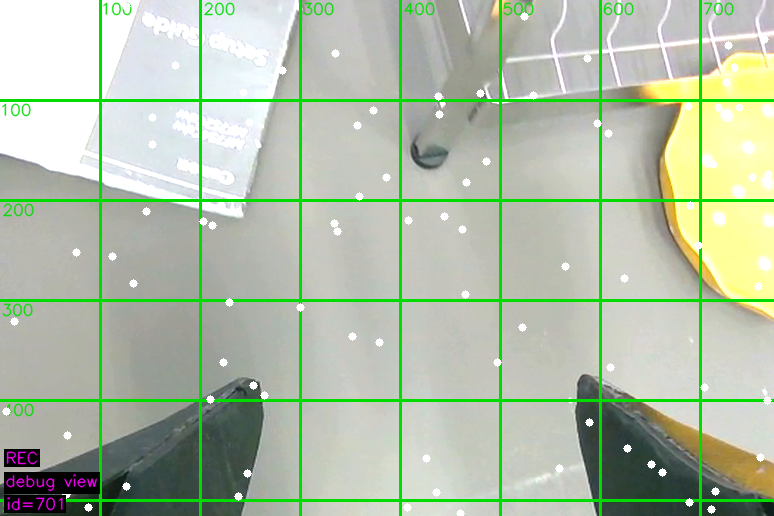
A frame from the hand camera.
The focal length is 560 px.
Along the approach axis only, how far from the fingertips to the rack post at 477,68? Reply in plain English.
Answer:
Counting only the direction the gripper points, the rack post at 477,68 is ahead of the jaw tips by 6.9 inches.
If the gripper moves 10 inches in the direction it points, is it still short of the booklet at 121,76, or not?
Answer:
No.
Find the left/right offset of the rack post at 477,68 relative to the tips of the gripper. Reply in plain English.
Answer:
I need to move sideways to line up with the rack post at 477,68, and the move is 1.1 inches right.
